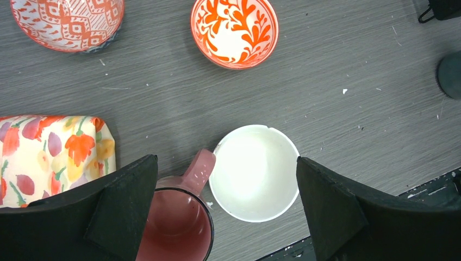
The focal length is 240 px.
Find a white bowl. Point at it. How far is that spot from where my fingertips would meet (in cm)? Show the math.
Where the fingertips would meet: pixel (226, 160), depth ≈ 14.9 cm
White bowl: pixel (253, 183), depth ≈ 33.1 cm
Forward = object depth − fingertip depth = 33.1 − 14.9 = 18.2 cm
Right of the fingertips ≈ 3.5 cm
Down from the fingertips ≈ 5.4 cm
Total distance = √(forward² + right² + down²) = √(18.2² + 3.5² + 5.4²) = 19.3 cm
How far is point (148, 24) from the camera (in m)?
0.334
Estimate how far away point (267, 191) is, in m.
0.317
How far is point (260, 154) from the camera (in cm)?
33.3
